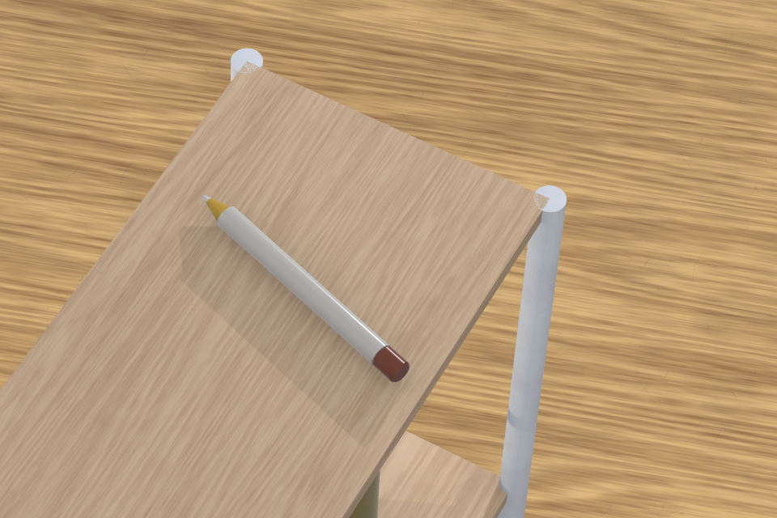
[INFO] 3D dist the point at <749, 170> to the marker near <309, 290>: 180 centimetres.
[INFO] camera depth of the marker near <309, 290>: 156 centimetres.
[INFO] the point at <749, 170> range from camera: 331 centimetres.
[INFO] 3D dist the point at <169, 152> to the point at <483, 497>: 150 centimetres.
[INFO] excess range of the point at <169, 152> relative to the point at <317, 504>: 179 centimetres.
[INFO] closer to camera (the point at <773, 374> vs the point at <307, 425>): The point at <307, 425>.
